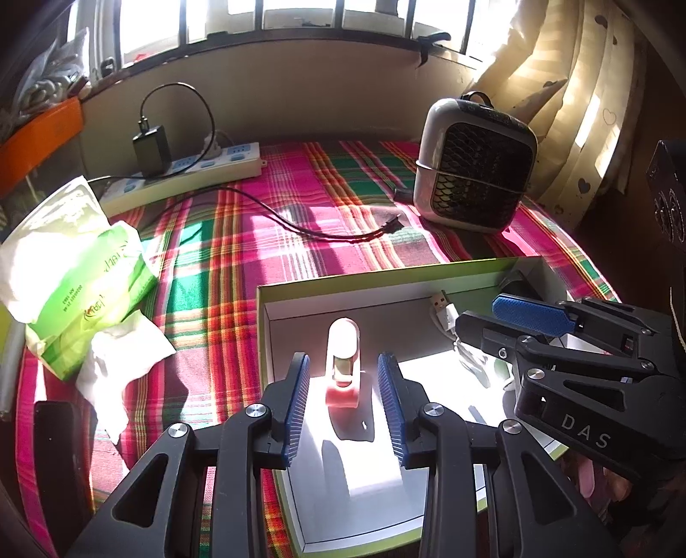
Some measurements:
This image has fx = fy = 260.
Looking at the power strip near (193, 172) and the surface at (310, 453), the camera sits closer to the surface at (310, 453).
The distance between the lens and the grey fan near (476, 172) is 205 mm.
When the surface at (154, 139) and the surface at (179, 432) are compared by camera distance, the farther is the surface at (154, 139).
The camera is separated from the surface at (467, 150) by 192 mm.
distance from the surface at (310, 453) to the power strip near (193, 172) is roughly 334 mm
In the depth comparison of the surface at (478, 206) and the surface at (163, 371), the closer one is the surface at (163, 371).
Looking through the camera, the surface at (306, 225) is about 246 mm away.
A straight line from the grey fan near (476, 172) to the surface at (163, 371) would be 302 mm long.
